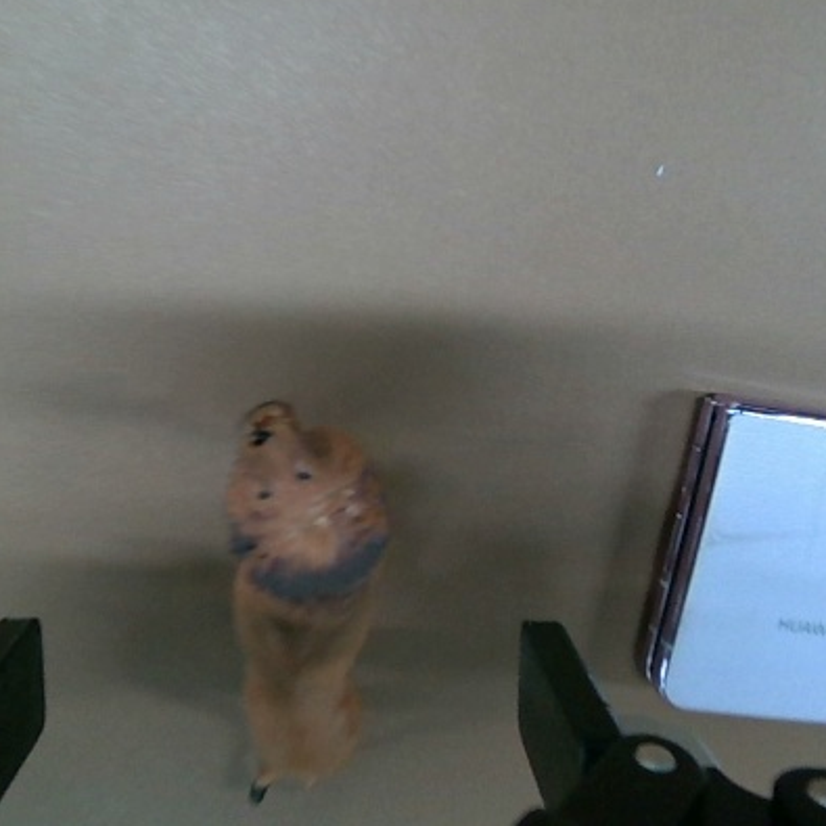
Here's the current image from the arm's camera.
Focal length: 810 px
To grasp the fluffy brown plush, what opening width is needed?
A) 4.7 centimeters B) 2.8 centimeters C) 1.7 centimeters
B) 2.8 centimeters
